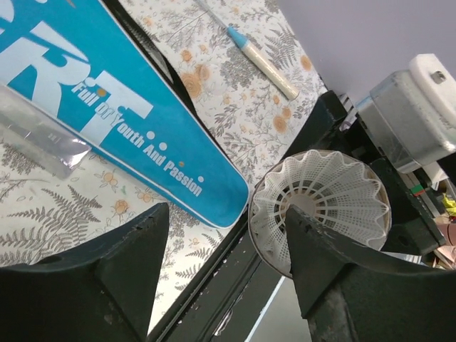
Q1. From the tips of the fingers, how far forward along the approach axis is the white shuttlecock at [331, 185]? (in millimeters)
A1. 7mm

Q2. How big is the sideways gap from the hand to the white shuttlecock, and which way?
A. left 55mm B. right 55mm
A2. B

